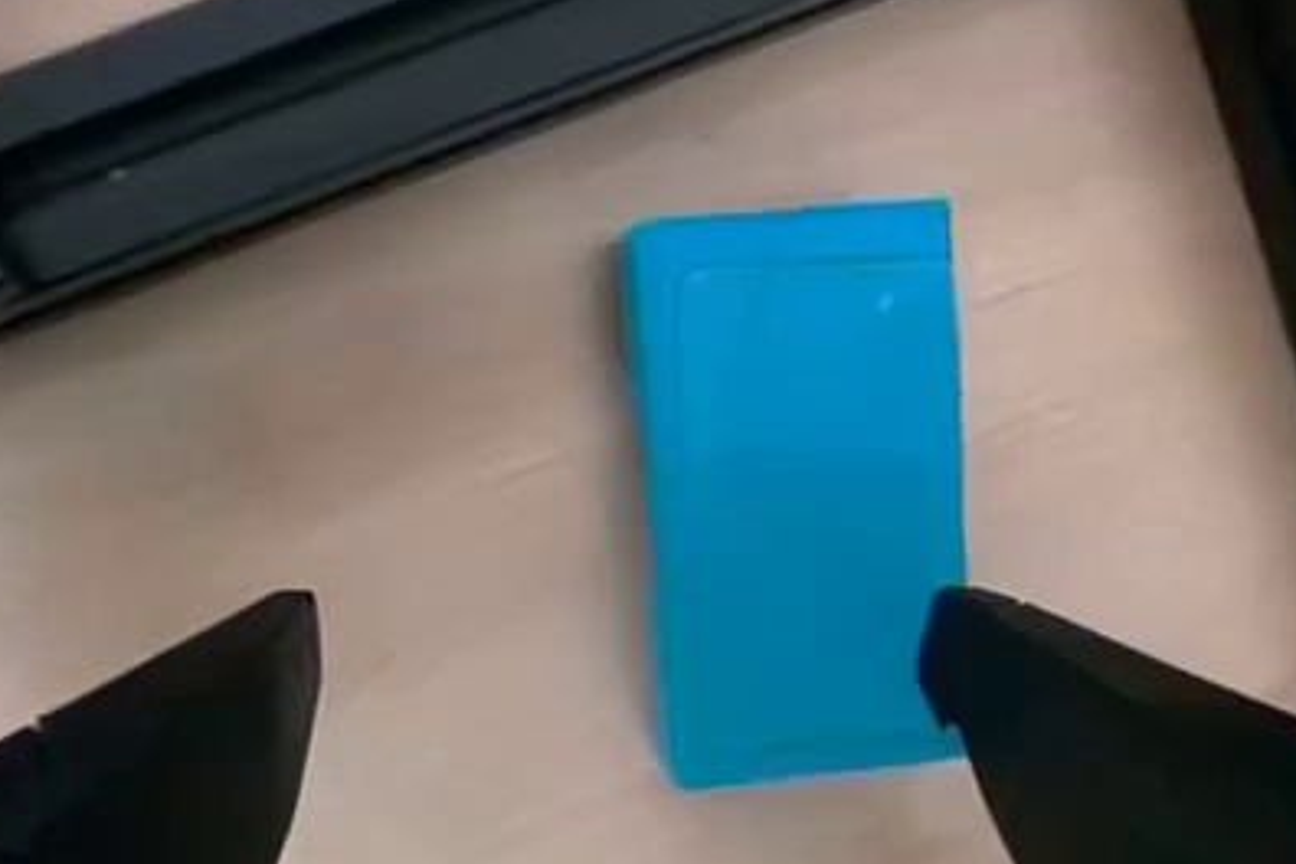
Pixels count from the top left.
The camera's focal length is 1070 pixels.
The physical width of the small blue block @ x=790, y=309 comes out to 36 millimetres.
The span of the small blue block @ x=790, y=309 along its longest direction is 62 millimetres.
